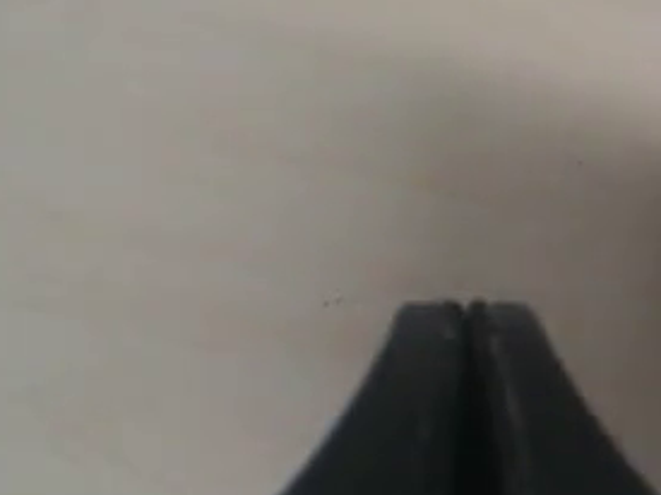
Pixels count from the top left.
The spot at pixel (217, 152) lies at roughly 0.43 m from the camera.
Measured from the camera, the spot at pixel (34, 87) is 0.44 m away.
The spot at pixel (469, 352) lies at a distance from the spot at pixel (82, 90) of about 0.36 m.
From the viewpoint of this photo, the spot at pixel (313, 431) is 0.35 m away.
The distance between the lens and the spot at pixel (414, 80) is 0.49 m.
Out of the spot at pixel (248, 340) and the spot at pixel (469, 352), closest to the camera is the spot at pixel (469, 352).
